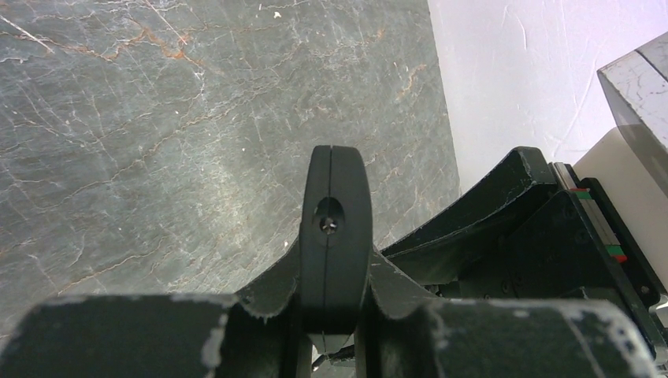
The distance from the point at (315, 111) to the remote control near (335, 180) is 12.9 inches.
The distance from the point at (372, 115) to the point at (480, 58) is 16.5 inches.
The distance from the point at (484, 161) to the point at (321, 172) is 31.6 inches.
